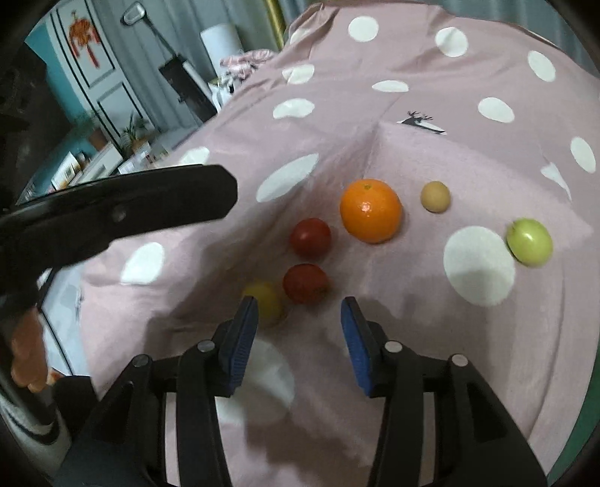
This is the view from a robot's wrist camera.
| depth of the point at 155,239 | 0.229 m |
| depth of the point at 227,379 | 0.063 m |
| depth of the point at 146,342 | 0.127 m |
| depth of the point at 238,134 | 0.317 m |
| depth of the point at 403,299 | 0.140 m |
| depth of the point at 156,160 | 0.754 m |
